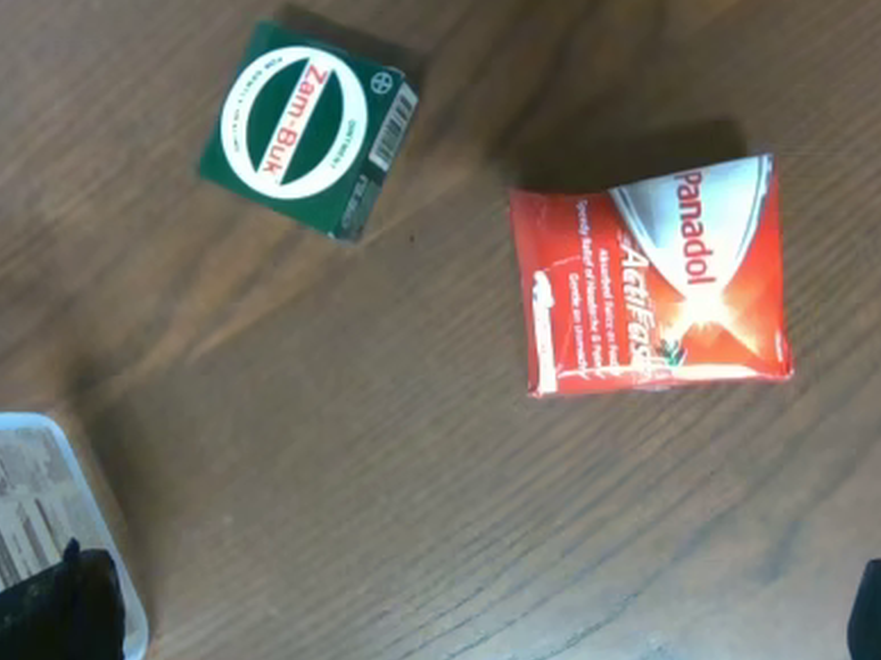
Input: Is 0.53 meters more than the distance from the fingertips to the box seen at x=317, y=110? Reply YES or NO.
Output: YES
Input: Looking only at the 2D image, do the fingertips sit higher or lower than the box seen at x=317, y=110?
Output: lower
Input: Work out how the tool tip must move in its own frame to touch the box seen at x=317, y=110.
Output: left 0.061 meters, then up 0.038 meters, then forward 0.201 meters
